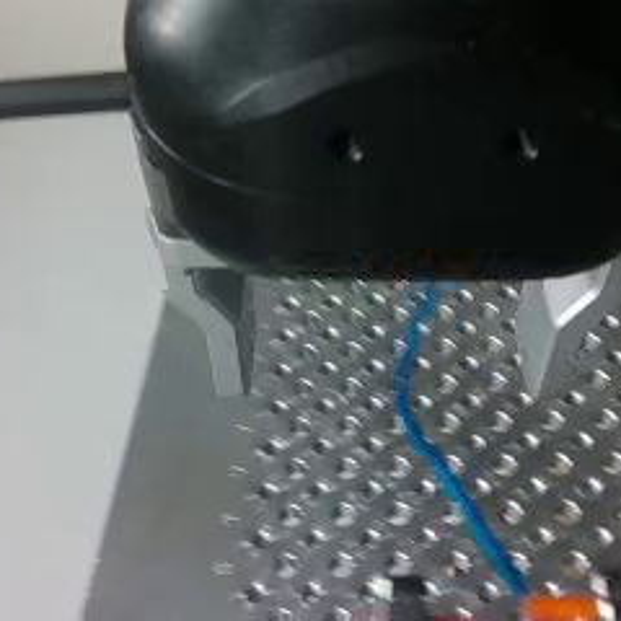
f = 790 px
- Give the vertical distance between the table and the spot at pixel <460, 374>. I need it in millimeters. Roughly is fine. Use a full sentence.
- Relative to the table, the height of the spot at pixel <460, 374> is 0 mm.
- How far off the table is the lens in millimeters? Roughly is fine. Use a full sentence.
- The camera is 264 mm above the table.
